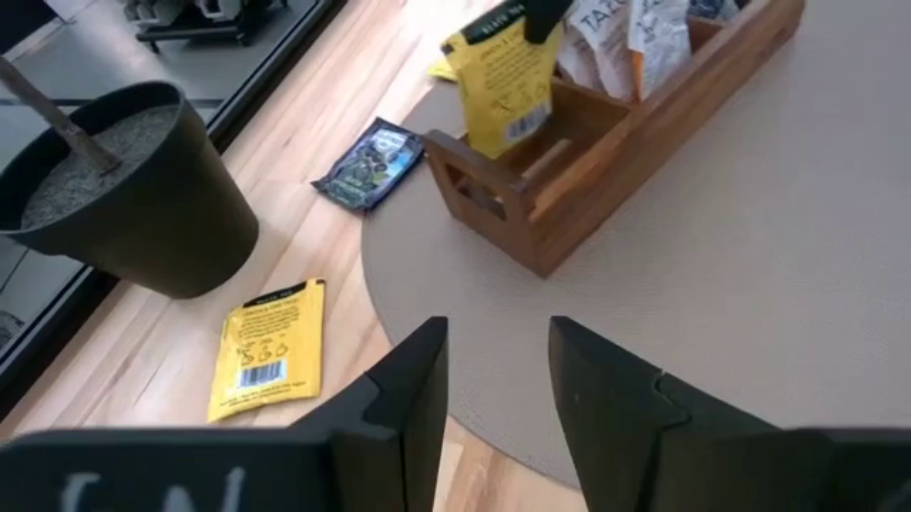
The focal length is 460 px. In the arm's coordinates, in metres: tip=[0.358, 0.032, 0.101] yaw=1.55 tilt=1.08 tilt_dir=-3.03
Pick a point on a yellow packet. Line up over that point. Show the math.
Yellow packet: at (271, 353)
Where the gripper would land: (549, 471)
Offset right in the image ≈ -0.142 m
Offset up in the image ≈ 0.070 m
Image right, in the arm's axes = (cos(yaw), sin(yaw)) = (cos(1.55), sin(1.55)) = (0.021, 1.000)
Image up, in the arm's axes = (-sin(yaw), cos(yaw)) = (-1.000, 0.021)
Move = offset right * image right + offset up * image up = -0.142 * (0.021, 1.000) + 0.070 * (-1.000, 0.021) = (-0.073, -0.141) m
New position = tip + move = (0.358, 0.032) + (-0.073, -0.141) = (0.285, -0.109) m
Distance to move = sqrt((-0.073)^2 + (-0.141)^2) = 0.159 m
Lined up before the move (within 0.02 m)? 0.159 >= 0.02, so no
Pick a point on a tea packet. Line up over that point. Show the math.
Tea packet: at (659, 30)
Where the gripper would land: (549, 471)
Offset right in the image ≈ 0.088 m
Offset up in the image ≈ 0.183 m
Image right, in the arm's axes = (cos(yaw), sin(yaw)) = (cos(1.55), sin(1.55)) = (0.021, 1.000)
Image up, in the arm's axes = (-sin(yaw), cos(yaw)) = (-1.000, 0.021)
Move = offset right * image right + offset up * image up = 0.088 * (0.021, 1.000) + 0.183 * (-1.000, 0.021) = (-0.181, 0.092) m
New position = tip + move = (0.358, 0.032) + (-0.181, 0.092) = (0.177, 0.124) m
Distance to move = sqrt((-0.181)^2 + 0.092^2) = 0.203 m
Lined up before the move (within 0.02 m)? 0.203 >= 0.02, so no
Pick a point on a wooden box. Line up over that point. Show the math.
Wooden box: at (533, 198)
Where the gripper would land: (549, 471)
Offset right in the image ≈ 0.012 m (measured in the arm's xy plane; from this camera angle, the point appears left of the landing spot)
Offset up in the image ≈ 0.095 m
Image right, in the arm's axes = (cos(yaw), sin(yaw)) = (cos(1.55), sin(1.55)) = (0.021, 1.000)
Image up, in the arm's axes = (-sin(yaw), cos(yaw)) = (-1.000, 0.021)
Move = offset right * image right + offset up * image up = 0.012 * (0.021, 1.000) + 0.095 * (-1.000, 0.021) = (-0.095, 0.014) m
New position = tip + move = (0.358, 0.032) + (-0.095, 0.014) = (0.263, 0.046) m
Distance to move = sqrt((-0.095)^2 + 0.014^2) = 0.096 m
Lined up before the move (within 0.02 m)? 0.096 >= 0.02, so no
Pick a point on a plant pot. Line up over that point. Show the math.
Plant pot: at (165, 232)
Where the gripper would land: (549, 471)
Offset right in the image ≈ -0.192 m
Offset up in the image ≈ 0.123 m
Image right, in the arm's axes = (cos(yaw), sin(yaw)) = (cos(1.55), sin(1.55)) = (0.021, 1.000)
Image up, in the arm's axes = (-sin(yaw), cos(yaw)) = (-1.000, 0.021)
Move = offset right * image right + offset up * image up = -0.192 * (0.021, 1.000) + 0.123 * (-1.000, 0.021) = (-0.127, -0.189) m
New position = tip + move = (0.358, 0.032) + (-0.127, -0.189) = (0.231, -0.157) m
Distance to move = sqrt((-0.127)^2 + (-0.189)^2) = 0.228 m
Lined up before the move (within 0.02 m)? 0.228 >= 0.02, so no
